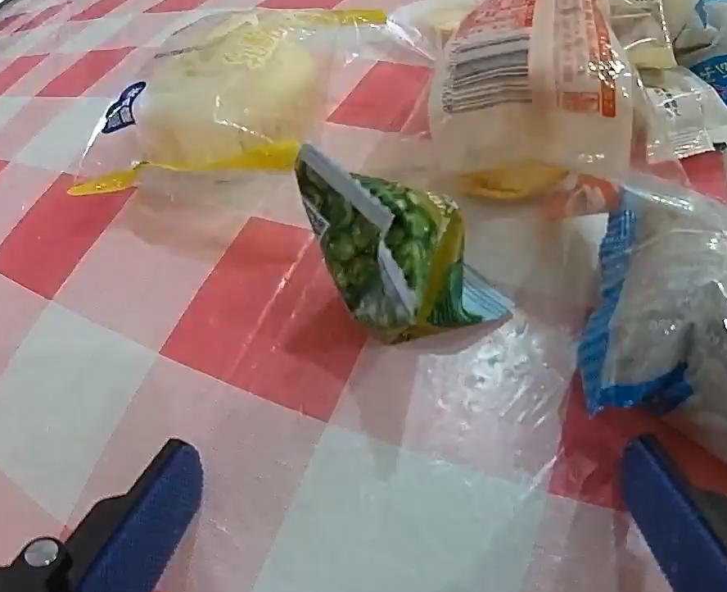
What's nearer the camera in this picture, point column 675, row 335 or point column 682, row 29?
point column 675, row 335
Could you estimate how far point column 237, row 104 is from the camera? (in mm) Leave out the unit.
147
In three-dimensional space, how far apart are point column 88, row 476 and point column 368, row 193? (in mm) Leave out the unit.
105
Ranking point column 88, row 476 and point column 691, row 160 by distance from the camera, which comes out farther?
point column 691, row 160
